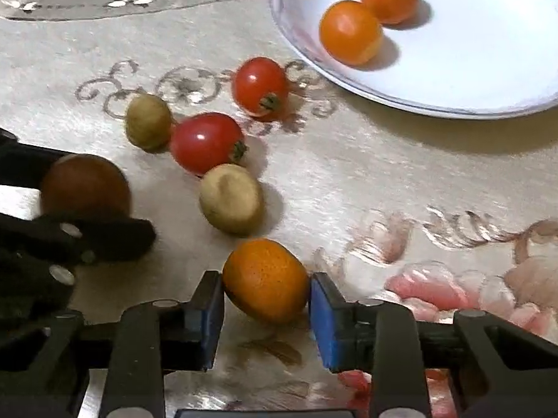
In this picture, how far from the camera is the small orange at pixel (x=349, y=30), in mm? Approximately 214 millimetres.
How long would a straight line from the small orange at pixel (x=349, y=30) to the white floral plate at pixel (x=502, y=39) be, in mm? Approximately 94 millimetres.
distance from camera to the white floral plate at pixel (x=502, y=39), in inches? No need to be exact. It's roughly 9 inches from the lens.
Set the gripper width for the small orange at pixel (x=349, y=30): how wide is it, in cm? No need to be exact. 3 centimetres
